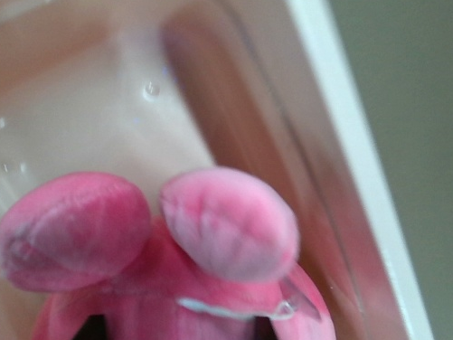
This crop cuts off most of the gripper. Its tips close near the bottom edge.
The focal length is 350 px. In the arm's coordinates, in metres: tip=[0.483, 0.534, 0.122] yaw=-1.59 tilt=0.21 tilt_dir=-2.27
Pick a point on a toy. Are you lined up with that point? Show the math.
Toy: pixel (180, 281)
Spot straight below the gripper: (182, 333)
Gap right in the image ≈ -0.001 m
Gap up in the image ≈ 0.028 m
Image right, in the arm's axes = (cos(yaw), sin(yaw)) = (cos(-1.59), sin(-1.59)) = (-0.019, -1.000)
Image up, in the arm's axes = (-sin(yaw), cos(yaw)) = (1.000, -0.019)
Move = gap right * image right + gap up * image up = -0.001 * (-0.019, -1.000) + 0.028 * (1.000, -0.019) = (0.028, 0.000) m
New position = tip + move = (0.483, 0.534) + (0.028, 0.000) = (0.511, 0.534) m
Length of the move = sqrt(0.028^2 + 0.000^2) = 0.028 m
Lined up (within 0.02 m)? 0.028 >= 0.02, so no
